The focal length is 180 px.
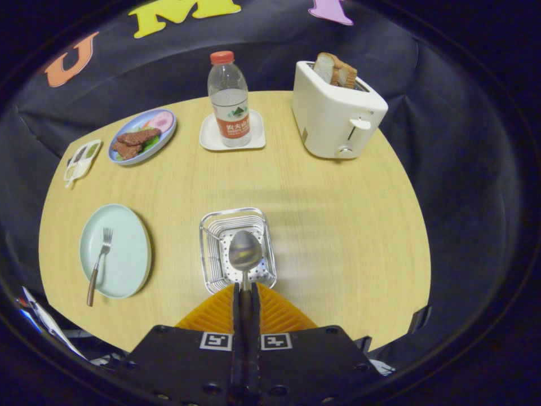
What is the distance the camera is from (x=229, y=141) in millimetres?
328

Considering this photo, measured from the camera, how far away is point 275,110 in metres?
0.413

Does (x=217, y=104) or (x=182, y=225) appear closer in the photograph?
(x=217, y=104)

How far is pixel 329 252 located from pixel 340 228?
0.054 meters

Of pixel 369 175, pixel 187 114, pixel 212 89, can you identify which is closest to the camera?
pixel 212 89

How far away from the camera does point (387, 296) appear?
0.244 metres

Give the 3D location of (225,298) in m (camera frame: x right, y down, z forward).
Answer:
(-0.029, 0.076, 0.107)

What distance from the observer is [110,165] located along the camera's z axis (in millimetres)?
330

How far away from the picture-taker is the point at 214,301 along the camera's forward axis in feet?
0.328

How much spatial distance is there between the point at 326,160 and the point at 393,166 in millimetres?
198

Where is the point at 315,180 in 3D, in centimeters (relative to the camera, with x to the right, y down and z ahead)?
(8.5, -4.8, 33.3)

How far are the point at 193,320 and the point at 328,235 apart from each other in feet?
0.848

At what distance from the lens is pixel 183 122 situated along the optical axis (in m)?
0.393

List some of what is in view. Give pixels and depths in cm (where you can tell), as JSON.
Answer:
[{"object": "small sauce tray", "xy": [81, 162]}, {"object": "white toaster", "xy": [334, 115], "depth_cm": 23.3}, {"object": "pale green plate", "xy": [126, 265], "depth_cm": 23.6}, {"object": "wire cutlery holder", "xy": [212, 226]}, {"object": "table", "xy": [334, 225], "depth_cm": 29.9}, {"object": "fork", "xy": [93, 283]}]

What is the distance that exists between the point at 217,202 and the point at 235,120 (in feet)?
0.539

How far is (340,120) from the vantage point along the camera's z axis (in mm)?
240

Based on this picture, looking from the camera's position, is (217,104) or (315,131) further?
(315,131)

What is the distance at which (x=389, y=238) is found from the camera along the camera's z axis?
0.961ft
